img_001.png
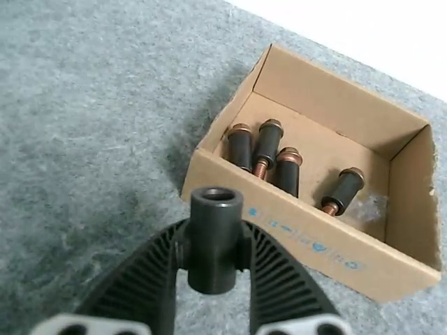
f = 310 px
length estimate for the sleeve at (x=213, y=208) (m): 0.039
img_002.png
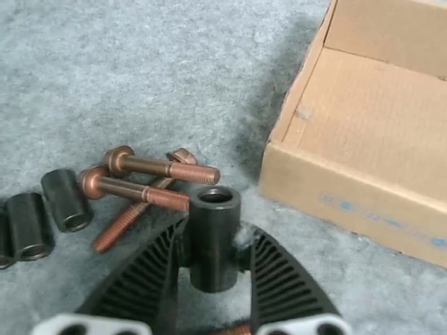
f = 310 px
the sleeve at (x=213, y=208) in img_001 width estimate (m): 0.019
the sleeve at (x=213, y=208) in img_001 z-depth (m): 0.105
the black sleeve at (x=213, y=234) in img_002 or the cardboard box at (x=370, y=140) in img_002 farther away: cardboard box
